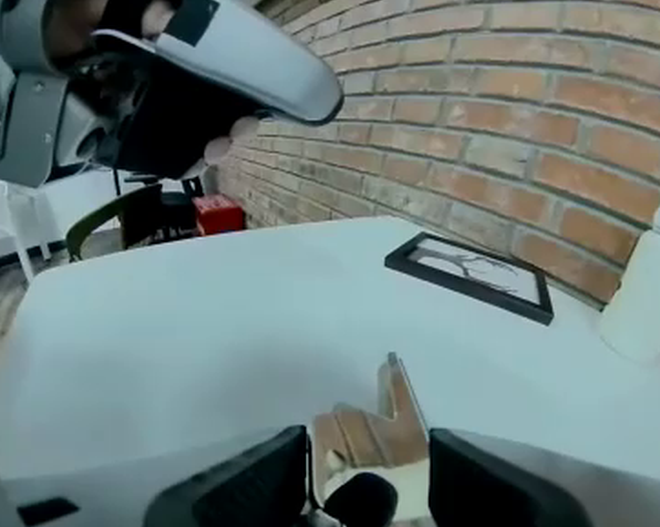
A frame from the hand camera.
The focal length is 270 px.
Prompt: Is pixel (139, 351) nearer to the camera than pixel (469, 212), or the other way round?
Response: Pixel (139, 351).

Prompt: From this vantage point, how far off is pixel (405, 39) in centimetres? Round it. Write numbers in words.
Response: Forty-six centimetres.

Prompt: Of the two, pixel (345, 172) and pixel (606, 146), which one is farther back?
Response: Pixel (345, 172).

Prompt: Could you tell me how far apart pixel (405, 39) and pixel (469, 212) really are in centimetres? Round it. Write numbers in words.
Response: Thirty-eight centimetres.

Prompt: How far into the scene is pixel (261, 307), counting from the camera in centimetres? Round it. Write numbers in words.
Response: Twenty-four centimetres.

